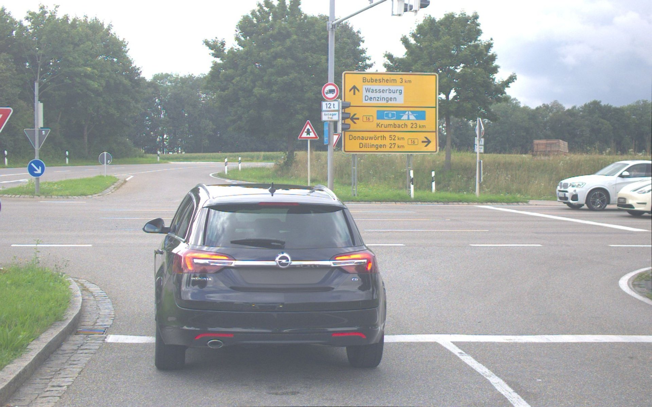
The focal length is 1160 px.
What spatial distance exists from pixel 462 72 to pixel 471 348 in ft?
153

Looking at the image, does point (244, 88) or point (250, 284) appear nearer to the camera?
point (250, 284)

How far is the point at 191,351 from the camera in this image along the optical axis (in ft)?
29.2

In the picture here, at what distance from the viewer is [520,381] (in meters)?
8.94

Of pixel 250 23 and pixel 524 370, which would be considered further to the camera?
pixel 250 23

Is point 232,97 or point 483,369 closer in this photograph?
point 483,369

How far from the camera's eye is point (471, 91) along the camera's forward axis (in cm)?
5624

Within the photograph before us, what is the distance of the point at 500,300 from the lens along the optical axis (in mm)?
14885

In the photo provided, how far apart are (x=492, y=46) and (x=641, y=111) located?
39.9 meters

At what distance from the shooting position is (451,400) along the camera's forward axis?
27.1 ft

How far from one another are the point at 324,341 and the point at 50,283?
20.5 ft

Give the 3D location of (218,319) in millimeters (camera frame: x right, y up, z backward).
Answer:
(-755, -854, -8306)

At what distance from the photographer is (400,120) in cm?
4052

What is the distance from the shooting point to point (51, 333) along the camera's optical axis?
1026 cm

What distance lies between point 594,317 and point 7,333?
6.80 m

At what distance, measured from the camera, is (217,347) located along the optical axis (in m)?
8.34

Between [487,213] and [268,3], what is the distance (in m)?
39.9

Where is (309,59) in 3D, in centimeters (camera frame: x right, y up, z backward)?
(-86, 832, -6963)

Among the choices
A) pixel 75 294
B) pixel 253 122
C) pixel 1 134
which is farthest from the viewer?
pixel 253 122

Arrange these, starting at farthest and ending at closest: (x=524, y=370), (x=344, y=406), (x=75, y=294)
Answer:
(x=75, y=294)
(x=524, y=370)
(x=344, y=406)

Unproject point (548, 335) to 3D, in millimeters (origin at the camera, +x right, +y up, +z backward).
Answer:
(2263, -1362, -11713)

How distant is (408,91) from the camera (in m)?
40.5

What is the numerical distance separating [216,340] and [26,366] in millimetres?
1504
